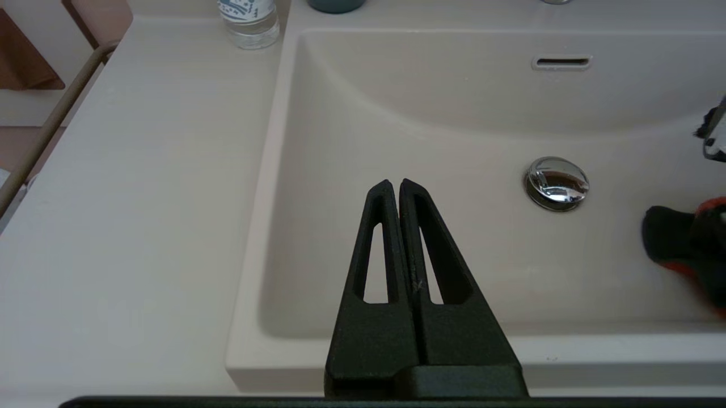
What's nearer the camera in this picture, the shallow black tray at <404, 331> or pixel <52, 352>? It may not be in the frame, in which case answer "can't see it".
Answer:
can't see it
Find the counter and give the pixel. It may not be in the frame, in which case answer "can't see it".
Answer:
<142, 198>
